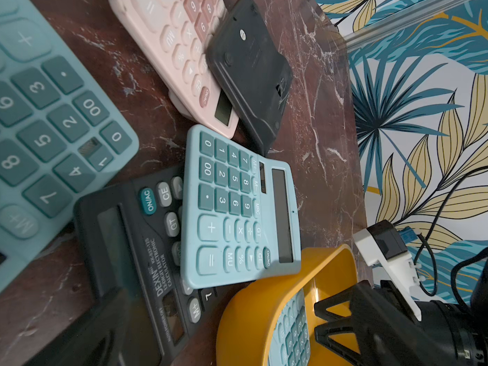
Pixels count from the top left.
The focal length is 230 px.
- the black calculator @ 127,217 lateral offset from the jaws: Left by 0.07 m.
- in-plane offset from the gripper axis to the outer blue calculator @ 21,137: Left by 0.11 m / up by 0.05 m.
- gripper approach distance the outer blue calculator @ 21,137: 0.05 m.
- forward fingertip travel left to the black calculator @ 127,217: 0.05 m.
